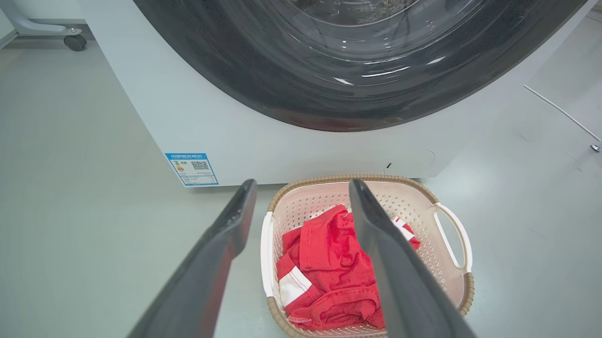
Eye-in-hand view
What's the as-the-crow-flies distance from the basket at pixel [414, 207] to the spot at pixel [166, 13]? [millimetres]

About 462 mm

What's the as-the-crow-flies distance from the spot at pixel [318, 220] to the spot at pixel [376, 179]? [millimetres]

About 130 mm

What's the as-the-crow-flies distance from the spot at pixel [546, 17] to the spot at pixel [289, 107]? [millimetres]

About 341 mm

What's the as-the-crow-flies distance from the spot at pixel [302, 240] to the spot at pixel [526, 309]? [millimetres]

About 539 mm

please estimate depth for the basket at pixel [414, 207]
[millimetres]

About 431 mm

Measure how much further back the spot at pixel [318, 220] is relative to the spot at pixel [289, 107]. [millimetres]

About 107 mm

